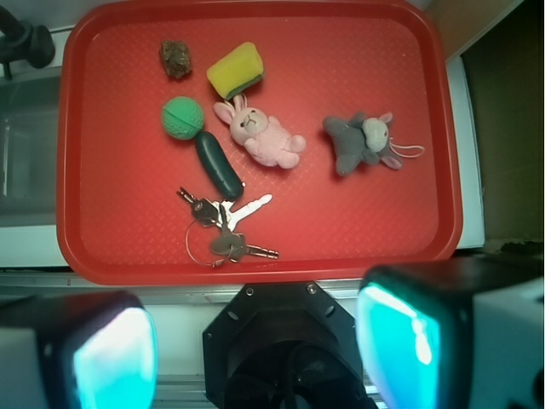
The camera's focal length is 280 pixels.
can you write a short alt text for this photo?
a red tray holding two small plush animals, a set of keys, a sponge and a few other small items, seen from above a robot gripper.
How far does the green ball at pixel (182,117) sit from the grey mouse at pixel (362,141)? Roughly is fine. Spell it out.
Seven inches.
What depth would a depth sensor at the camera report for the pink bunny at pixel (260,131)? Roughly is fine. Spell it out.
Ten inches.
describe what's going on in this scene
a robot gripper is pointed at a red tray with small objects spread across it, including a pink plush bunny, a grey plush animal, a green ball, a yellow sponge, a bunch of keys, a dark green rounded item and a brown lump. the gripper's fingers are open at the bottom of the view and nothing is being held.
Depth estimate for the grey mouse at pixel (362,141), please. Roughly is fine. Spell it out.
Eleven inches.
